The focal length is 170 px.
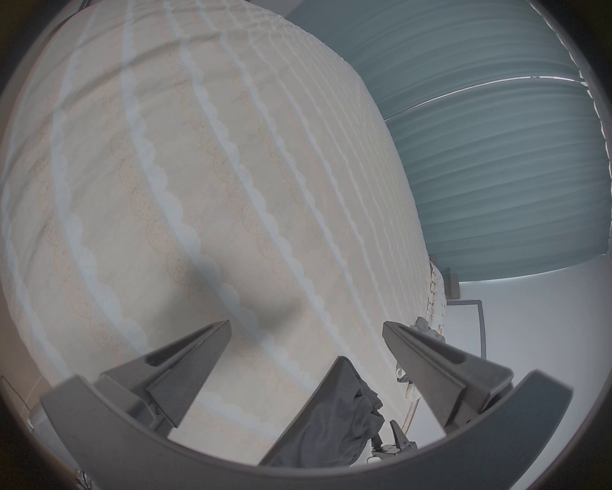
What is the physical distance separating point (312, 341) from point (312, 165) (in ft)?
0.80

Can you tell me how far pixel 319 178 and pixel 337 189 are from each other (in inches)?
1.79

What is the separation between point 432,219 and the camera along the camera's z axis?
4.105ft

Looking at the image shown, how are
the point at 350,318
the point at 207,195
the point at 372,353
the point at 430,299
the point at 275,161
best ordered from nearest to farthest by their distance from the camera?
the point at 207,195, the point at 275,161, the point at 350,318, the point at 372,353, the point at 430,299

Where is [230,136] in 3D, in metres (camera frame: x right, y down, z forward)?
(-0.079, -0.114, 0.145)

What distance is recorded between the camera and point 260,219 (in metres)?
0.16

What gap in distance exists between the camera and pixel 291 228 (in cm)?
19.0

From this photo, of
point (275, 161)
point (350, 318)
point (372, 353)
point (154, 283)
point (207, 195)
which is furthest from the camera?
point (372, 353)

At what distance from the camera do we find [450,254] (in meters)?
1.29

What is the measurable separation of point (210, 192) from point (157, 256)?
69 mm

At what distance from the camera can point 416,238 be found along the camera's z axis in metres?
0.81

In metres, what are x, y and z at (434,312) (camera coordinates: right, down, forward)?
(0.810, 0.422, 0.833)

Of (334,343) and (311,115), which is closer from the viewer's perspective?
(334,343)

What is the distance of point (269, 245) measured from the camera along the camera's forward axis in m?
0.17

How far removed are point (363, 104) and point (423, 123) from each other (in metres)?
0.81

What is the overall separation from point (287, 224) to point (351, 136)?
333 mm

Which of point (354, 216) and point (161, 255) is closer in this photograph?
point (161, 255)

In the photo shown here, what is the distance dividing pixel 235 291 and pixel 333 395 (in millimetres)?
203

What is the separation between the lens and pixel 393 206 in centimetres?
52.9

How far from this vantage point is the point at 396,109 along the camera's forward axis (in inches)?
38.12

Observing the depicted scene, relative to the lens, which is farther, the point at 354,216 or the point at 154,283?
the point at 354,216

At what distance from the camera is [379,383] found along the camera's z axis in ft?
1.05

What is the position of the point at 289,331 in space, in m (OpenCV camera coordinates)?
(-0.018, 0.094, 0.169)
